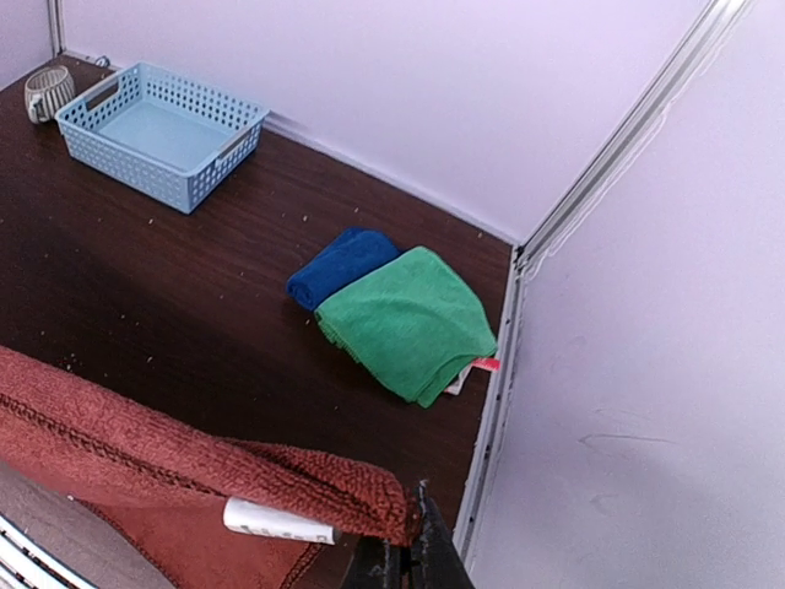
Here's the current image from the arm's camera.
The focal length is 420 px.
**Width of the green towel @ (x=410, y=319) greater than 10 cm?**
yep

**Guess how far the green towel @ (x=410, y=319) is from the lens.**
Around 0.462 m.

